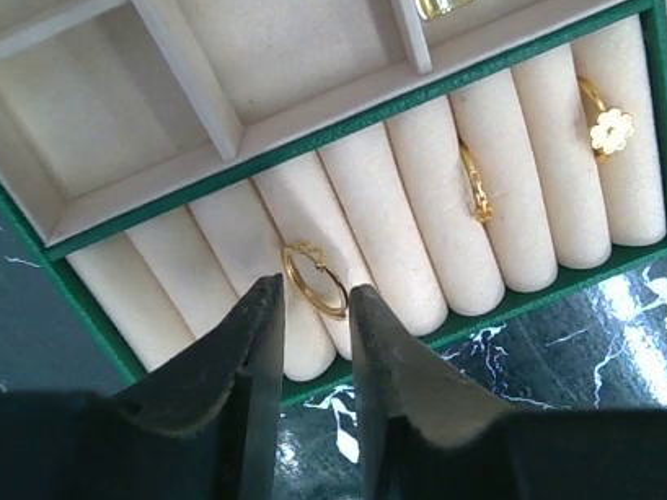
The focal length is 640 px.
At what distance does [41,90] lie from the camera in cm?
14.4

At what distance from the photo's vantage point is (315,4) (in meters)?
0.14

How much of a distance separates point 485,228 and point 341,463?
0.342 feet

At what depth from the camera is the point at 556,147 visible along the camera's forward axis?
149mm

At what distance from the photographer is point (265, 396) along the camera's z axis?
98mm

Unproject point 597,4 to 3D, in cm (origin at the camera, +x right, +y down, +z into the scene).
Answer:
(5.6, -5.2, 13.2)

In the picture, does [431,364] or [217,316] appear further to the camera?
[217,316]

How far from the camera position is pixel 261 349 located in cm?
9.8

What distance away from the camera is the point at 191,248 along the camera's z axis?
154mm

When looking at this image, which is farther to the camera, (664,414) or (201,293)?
(201,293)

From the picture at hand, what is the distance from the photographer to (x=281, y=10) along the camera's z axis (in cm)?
14.1

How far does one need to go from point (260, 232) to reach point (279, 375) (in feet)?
0.14

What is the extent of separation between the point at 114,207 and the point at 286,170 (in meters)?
0.04

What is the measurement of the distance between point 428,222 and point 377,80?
3.7cm

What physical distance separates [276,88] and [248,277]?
0.05 m

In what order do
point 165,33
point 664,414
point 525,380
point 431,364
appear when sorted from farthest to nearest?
point 525,380 > point 165,33 > point 431,364 > point 664,414

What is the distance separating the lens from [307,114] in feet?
0.47

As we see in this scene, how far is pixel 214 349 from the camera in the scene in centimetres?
9.5

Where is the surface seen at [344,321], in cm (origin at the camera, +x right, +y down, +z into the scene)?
(0.3, 1.9, 16.8)

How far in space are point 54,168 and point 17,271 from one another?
0.04 metres

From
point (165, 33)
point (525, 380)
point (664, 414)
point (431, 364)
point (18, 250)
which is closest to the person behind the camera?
point (664, 414)

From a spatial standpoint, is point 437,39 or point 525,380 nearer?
point 437,39

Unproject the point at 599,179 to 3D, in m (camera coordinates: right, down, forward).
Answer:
(0.066, -0.018, 0.158)
